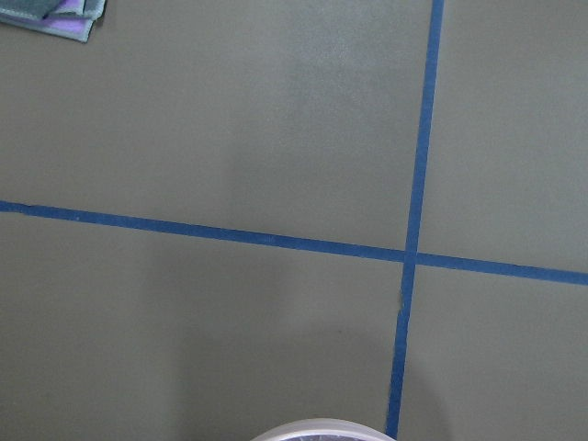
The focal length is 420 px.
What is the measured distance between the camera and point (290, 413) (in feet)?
1.15

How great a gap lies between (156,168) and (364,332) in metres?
0.23

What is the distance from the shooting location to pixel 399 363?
35.2cm

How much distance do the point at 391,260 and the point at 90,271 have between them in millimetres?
259

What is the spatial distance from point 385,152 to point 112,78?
25.2cm

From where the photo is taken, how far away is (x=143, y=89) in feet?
1.24

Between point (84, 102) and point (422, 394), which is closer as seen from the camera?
point (422, 394)

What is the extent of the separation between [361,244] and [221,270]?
0.398 feet

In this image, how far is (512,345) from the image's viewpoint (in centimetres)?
35.1

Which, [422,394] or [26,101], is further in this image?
[26,101]

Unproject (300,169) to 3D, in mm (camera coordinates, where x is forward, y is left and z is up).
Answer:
(369, -5, 43)

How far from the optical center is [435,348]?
35.2 centimetres

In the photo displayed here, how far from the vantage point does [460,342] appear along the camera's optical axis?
35.2 cm

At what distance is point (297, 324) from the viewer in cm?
35.7

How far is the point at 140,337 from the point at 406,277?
23.1 cm

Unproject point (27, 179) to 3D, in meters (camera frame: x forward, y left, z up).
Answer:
(0.375, 0.237, 0.035)

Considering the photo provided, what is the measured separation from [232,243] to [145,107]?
14.5cm

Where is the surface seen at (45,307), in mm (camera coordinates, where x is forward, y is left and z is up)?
(365, 215, -76)

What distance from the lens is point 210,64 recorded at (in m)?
0.38

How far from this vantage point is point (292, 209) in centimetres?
36.6
